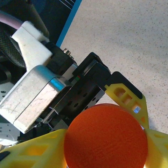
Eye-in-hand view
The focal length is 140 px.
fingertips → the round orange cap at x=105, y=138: 1.6 cm.
